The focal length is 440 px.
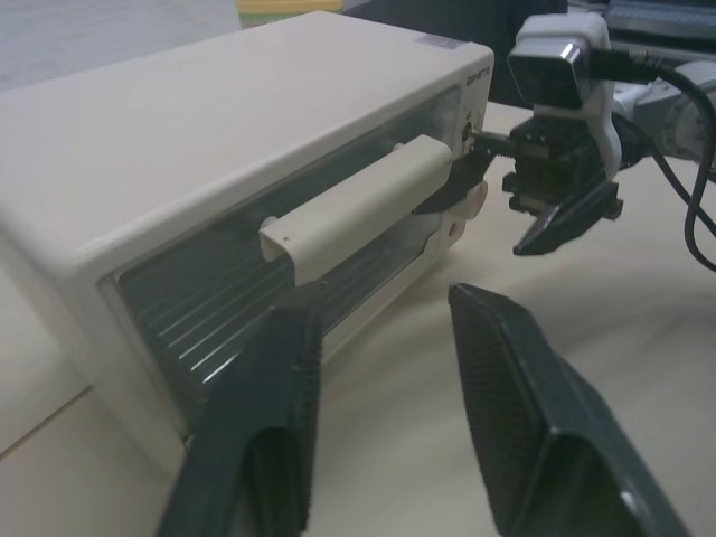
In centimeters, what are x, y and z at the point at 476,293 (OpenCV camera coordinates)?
(2.4, 0.5, 9.0)

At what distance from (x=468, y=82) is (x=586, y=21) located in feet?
0.24

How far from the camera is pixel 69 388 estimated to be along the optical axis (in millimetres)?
326

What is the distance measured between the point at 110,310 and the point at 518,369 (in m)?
0.15

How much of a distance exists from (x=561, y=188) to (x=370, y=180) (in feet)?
0.43

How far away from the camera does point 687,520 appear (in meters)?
0.24

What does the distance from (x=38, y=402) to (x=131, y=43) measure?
1.640ft

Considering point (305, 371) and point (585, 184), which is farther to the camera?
point (585, 184)

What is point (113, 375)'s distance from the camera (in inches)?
7.13

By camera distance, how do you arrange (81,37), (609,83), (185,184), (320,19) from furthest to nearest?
(81,37) → (320,19) → (609,83) → (185,184)

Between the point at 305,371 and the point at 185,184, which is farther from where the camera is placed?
the point at 185,184

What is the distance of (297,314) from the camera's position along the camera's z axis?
0.08 meters

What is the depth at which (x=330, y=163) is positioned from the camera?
21.2 cm

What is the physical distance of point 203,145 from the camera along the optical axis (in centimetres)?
19.1

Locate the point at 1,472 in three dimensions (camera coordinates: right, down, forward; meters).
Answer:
(-0.233, 0.133, 0.285)

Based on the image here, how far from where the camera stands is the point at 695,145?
0.28 m

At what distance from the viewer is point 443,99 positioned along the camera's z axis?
26.7 centimetres

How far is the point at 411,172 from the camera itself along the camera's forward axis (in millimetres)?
224

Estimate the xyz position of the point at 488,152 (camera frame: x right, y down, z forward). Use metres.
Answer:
(0.091, -0.082, 0.306)

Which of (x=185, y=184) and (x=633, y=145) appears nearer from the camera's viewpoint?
(x=185, y=184)

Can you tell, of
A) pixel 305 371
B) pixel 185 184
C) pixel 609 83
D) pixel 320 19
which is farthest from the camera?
pixel 320 19

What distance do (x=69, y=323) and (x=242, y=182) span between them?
0.09m

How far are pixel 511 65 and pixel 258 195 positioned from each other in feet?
0.53
